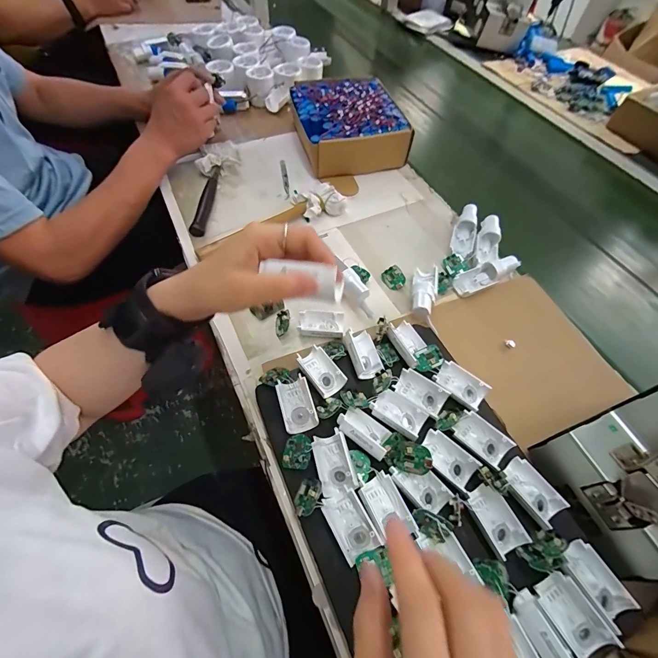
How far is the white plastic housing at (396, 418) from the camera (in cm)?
37.9
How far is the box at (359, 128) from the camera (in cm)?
66.6
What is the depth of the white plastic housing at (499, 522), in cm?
32.8
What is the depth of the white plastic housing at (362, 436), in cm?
35.7
